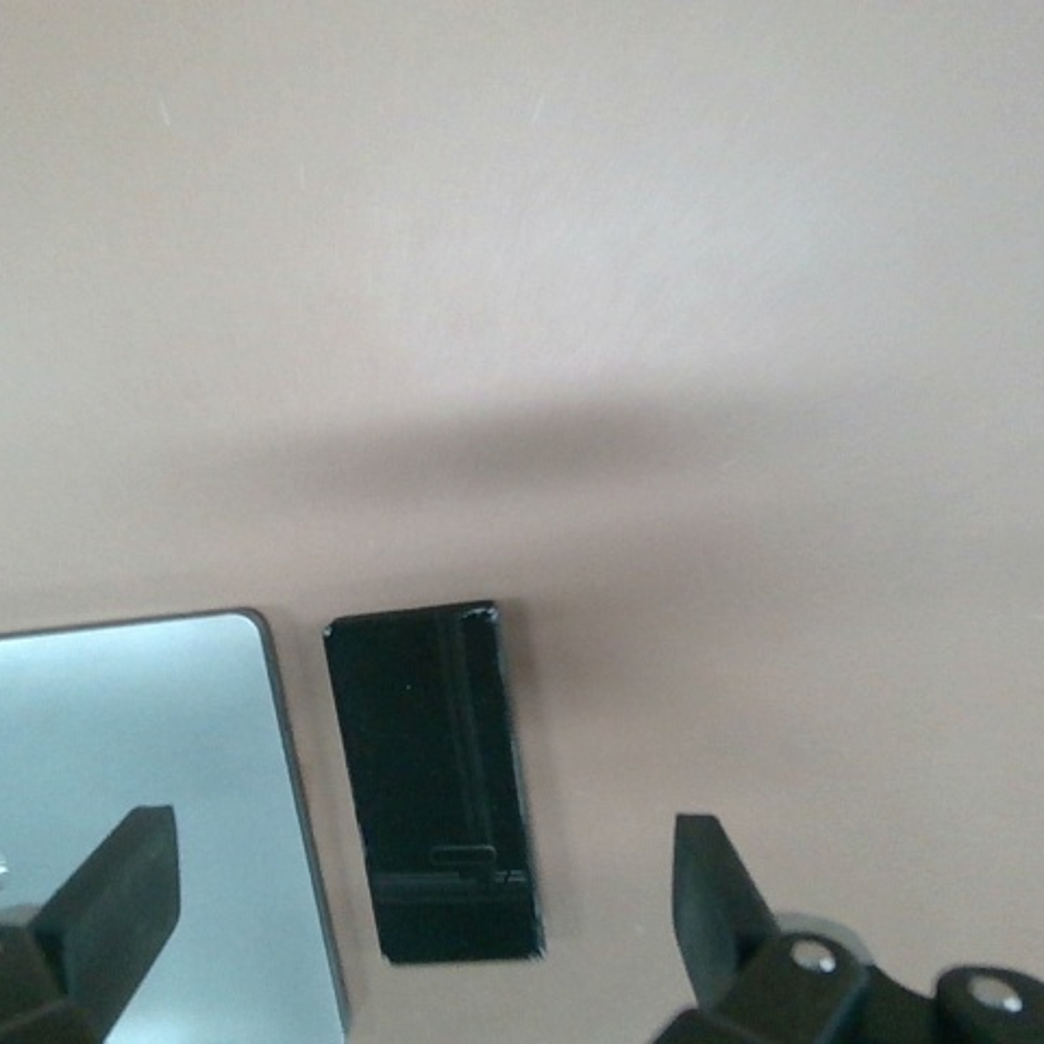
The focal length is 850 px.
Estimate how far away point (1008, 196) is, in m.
0.28
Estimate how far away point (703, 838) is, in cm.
13.4
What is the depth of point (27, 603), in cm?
34.8
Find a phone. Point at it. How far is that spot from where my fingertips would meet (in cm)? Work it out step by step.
Where the fingertips would meet: pixel (435, 831), depth ≈ 16.4 cm
Phone: pixel (420, 914), depth ≈ 35.1 cm
Forward = object depth - fingertip depth = 35.1 - 16.4 = 18.7 cm
Right of the fingertips ≈ -1.8 cm
Down from the fingertips ≈ 10.3 cm
Total distance = sqrt(forward^2 + right^2 + down^2) = sqrt(18.7^2 + (-1.8)^2 + 10.3^2) = 21.4 cm
